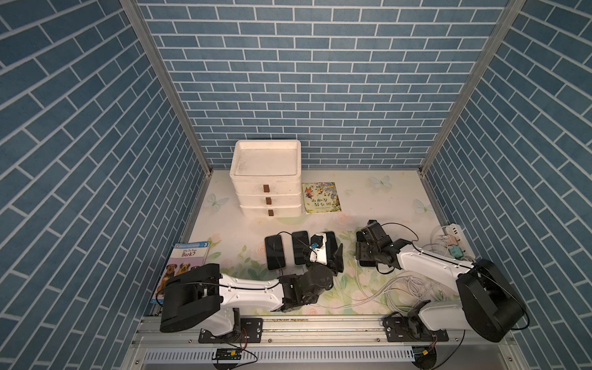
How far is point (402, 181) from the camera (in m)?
1.201
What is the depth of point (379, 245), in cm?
70.3
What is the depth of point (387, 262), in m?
0.653
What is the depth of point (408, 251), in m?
0.612
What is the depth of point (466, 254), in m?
0.910
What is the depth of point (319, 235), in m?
0.659
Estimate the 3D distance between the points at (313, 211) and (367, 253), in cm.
32.5
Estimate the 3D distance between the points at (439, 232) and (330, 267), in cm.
57.5
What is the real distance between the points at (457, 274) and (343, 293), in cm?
44.7
